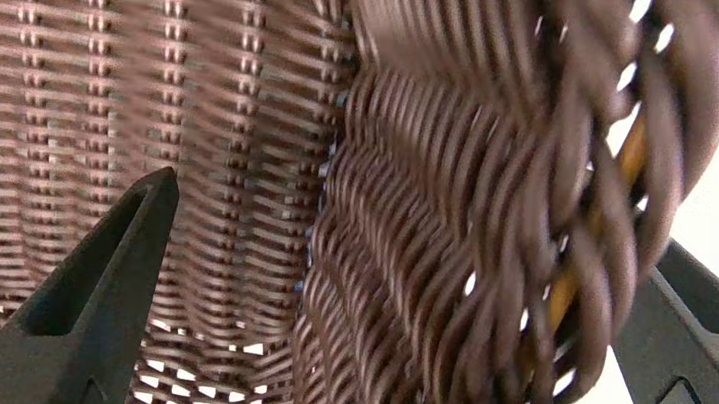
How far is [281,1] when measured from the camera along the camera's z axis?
0.492 ft

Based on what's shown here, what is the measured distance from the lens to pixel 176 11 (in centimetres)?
15.1

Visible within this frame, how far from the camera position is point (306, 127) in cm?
16.9

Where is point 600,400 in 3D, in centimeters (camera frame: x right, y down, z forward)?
(11.9, 9.9, 25.5)

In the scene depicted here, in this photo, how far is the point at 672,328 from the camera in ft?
0.288

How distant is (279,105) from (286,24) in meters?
0.026

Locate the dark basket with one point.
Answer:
[425,229]

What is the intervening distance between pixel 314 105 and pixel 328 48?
0.019m

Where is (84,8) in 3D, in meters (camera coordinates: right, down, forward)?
(-0.088, -0.062, 0.149)

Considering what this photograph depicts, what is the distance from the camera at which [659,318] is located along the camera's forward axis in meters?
0.091

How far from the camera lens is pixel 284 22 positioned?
6.00 inches

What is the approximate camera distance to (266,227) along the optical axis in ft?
0.597

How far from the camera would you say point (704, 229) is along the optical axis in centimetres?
21.2

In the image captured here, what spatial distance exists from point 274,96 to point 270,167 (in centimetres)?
2.6

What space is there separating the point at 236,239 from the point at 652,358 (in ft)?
0.436
